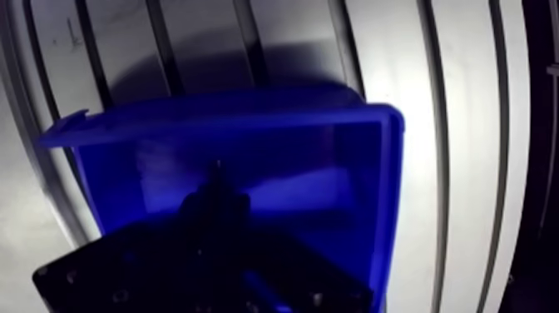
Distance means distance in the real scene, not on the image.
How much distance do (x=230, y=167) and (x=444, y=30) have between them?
0.151m

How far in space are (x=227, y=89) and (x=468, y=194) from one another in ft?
0.564

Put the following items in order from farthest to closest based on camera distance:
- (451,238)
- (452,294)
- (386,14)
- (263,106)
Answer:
(452,294), (451,238), (386,14), (263,106)

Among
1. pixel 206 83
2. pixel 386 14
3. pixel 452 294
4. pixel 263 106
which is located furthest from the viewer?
pixel 452 294

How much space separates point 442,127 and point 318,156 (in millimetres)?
82

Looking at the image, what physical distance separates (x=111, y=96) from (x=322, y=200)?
0.487 feet

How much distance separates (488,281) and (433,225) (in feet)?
0.346

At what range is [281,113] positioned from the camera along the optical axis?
104 mm

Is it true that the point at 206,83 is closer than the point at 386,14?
No

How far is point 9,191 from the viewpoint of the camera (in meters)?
0.200

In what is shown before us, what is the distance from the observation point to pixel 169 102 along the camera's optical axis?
15.7 centimetres

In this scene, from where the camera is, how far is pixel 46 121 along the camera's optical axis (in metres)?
0.190

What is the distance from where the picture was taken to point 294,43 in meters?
0.163

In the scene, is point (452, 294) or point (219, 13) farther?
point (452, 294)

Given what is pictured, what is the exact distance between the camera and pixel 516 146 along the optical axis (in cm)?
17.4

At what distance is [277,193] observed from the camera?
7.62 inches

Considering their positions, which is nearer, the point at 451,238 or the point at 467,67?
the point at 467,67

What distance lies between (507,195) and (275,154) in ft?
0.563

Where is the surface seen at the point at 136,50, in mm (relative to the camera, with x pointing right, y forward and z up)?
(-83, 168, 68)

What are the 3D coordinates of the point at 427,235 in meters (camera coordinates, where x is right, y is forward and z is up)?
(0.106, 0.203, -0.050)

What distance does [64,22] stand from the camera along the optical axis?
0.160m

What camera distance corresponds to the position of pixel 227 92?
0.168m

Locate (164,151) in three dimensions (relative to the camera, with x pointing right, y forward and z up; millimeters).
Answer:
(-69, 189, 8)
